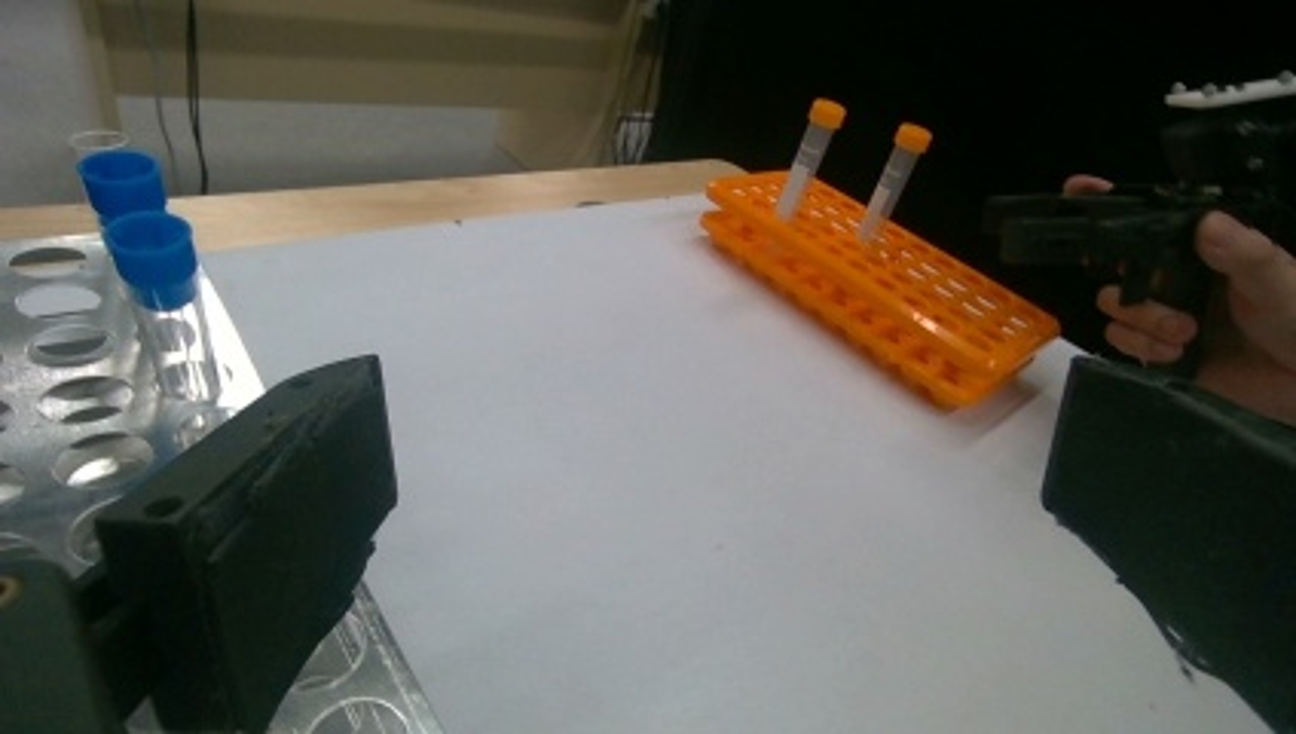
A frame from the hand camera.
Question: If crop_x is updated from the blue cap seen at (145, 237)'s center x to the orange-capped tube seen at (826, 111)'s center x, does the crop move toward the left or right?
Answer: right

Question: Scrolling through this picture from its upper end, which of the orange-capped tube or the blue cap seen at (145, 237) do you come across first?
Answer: the orange-capped tube

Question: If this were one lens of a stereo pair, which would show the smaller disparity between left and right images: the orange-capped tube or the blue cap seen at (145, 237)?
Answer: the orange-capped tube

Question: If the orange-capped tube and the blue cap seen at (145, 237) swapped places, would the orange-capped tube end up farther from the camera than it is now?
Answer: no

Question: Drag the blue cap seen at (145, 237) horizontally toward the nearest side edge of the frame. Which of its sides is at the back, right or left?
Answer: right

